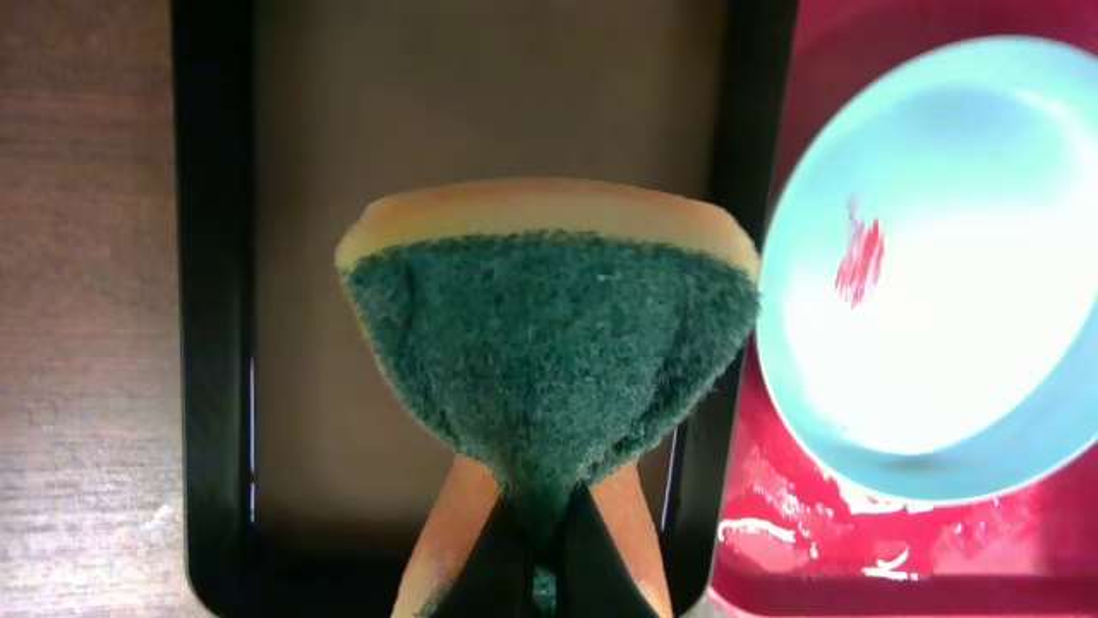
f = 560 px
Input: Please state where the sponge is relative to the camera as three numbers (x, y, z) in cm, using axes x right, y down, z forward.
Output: (0.1, -0.2, 7.3)
